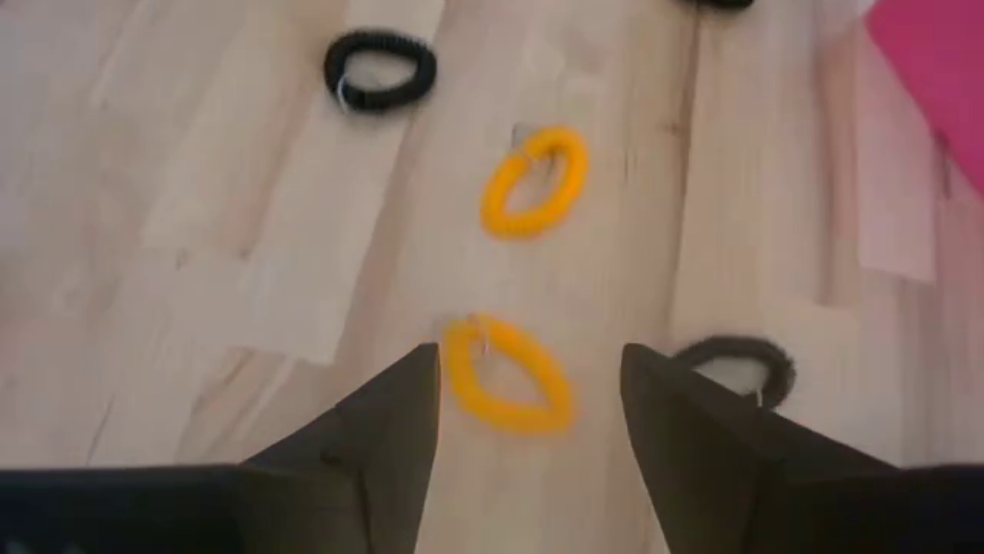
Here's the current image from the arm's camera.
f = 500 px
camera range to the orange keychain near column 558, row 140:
241 mm.
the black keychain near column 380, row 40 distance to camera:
242 mm.
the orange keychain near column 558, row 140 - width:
38 mm.
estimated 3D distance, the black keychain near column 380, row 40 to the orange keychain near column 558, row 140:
100 mm.
